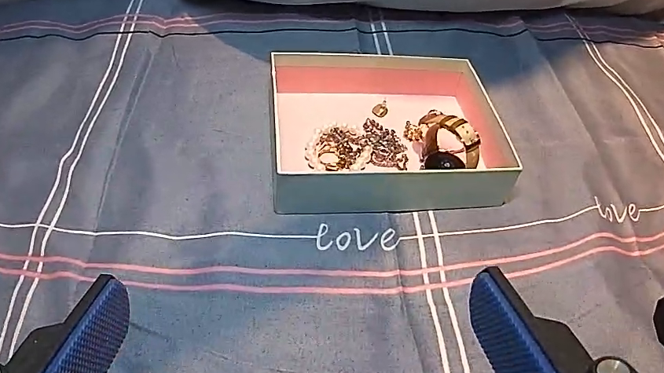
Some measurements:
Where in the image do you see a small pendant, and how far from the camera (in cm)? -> (381,109), 46.9 cm
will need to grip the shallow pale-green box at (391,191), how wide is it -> 21.3 cm
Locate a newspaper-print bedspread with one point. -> not in the image
